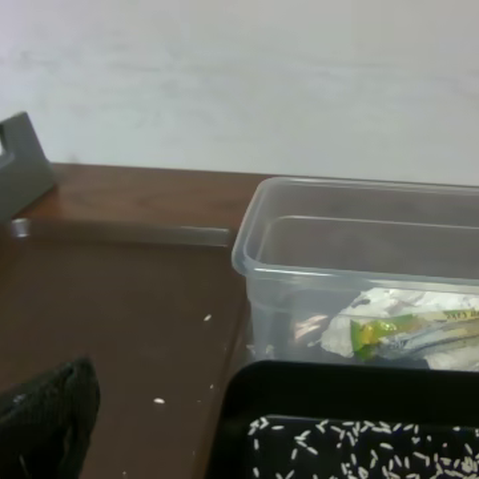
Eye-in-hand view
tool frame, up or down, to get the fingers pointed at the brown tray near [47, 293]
Down.
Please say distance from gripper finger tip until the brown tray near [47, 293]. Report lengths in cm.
36.0 cm.
